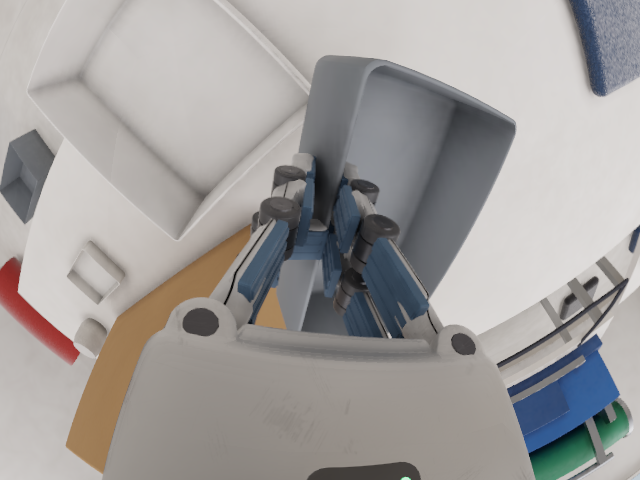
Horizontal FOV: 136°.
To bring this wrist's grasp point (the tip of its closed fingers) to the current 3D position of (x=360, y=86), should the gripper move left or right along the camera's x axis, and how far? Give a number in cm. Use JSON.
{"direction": "right", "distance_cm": 1.8}

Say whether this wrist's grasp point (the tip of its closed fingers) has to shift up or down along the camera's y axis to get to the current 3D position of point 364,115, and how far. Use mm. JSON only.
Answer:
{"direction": "up", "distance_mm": 72}

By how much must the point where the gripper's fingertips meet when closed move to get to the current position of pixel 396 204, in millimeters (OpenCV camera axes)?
(72, -16, 94)

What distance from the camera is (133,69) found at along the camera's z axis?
315 mm

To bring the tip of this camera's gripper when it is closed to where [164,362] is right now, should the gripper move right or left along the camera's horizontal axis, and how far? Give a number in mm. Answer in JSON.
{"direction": "left", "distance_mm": 26}

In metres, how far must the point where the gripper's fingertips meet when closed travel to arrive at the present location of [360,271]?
0.06

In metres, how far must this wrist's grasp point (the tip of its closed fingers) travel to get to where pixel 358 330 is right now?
0.07

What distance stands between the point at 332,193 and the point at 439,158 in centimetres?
14.1

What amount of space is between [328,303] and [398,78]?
21.4 cm

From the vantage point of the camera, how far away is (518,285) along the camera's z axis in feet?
2.18

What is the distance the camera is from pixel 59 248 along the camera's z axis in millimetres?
533

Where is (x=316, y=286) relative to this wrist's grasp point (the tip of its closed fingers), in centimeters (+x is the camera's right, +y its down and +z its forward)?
(-0.2, 6.5, 12.9)

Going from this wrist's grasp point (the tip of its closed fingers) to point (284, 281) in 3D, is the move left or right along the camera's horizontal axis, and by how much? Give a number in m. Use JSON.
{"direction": "left", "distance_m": 0.029}

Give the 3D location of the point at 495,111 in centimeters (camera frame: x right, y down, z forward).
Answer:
(10.7, -7.8, 12.8)

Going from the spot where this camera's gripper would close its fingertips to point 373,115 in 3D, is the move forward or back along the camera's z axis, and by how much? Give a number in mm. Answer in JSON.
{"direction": "forward", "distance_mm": 32}

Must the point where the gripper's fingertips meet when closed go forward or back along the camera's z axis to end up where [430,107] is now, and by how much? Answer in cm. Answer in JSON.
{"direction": "forward", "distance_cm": 4.0}

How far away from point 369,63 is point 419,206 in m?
0.17

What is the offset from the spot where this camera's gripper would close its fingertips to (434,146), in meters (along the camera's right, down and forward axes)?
(0.102, -0.065, 0.066)

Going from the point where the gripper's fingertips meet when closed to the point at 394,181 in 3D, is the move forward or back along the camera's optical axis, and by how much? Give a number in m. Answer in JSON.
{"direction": "forward", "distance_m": 0.077}

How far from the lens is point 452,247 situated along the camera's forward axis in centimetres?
21.0
